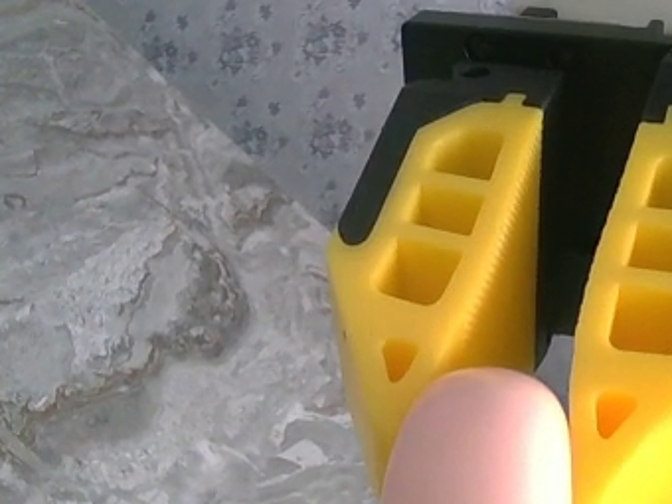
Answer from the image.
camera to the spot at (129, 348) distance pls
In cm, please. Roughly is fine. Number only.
48
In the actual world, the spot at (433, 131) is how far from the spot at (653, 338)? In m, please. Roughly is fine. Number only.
0.05
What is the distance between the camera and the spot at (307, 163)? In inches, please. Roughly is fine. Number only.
30
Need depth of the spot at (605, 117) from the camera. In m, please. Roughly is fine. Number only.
0.14
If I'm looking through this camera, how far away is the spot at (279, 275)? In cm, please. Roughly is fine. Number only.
61
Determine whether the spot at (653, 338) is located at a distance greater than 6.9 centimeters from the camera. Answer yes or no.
Yes.
